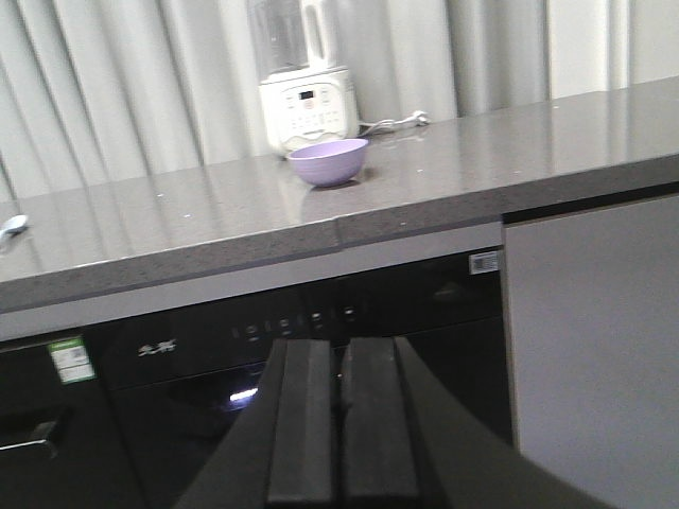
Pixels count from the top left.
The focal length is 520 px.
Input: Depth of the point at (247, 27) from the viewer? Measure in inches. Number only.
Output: 47.6
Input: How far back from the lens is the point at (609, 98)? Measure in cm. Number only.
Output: 117.3
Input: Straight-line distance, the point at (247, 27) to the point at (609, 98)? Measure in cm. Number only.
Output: 82.7
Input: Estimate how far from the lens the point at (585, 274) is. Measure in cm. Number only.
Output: 74.8
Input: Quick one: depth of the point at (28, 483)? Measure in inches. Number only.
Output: 31.3
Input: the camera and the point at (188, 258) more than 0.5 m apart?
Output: Yes.
